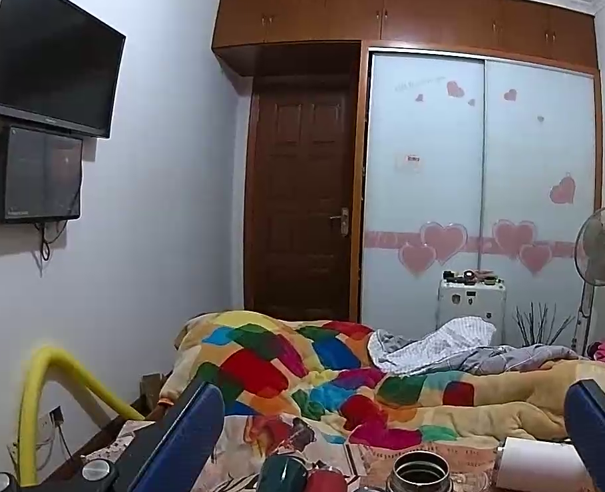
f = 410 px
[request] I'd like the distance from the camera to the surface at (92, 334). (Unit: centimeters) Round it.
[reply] approximately 151 centimeters
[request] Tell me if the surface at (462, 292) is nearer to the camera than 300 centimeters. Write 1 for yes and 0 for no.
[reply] 1
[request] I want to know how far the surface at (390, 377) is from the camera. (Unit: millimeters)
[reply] approximately 1099 millimeters
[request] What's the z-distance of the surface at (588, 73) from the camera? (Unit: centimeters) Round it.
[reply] approximately 199 centimeters
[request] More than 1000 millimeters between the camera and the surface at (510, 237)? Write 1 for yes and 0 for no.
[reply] 1
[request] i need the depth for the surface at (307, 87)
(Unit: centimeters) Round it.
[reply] approximately 302 centimeters
